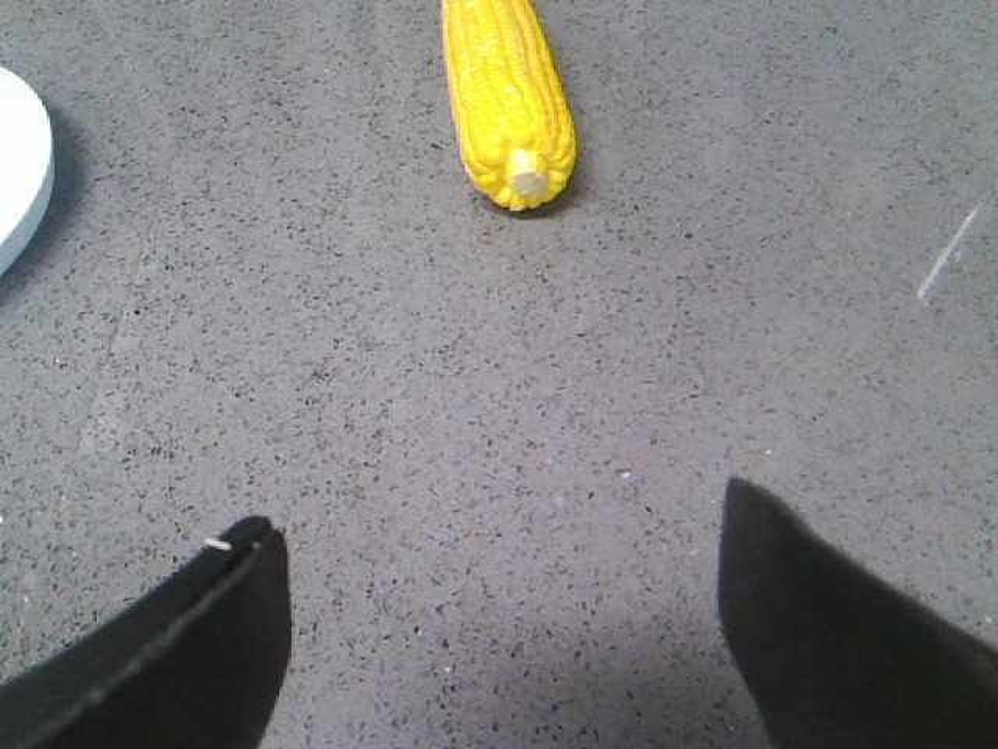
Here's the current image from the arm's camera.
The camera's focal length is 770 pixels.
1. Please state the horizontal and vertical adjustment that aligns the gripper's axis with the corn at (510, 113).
0.2 cm right; 5.3 cm up.
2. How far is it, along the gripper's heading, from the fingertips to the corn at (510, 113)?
23.6 cm forward.
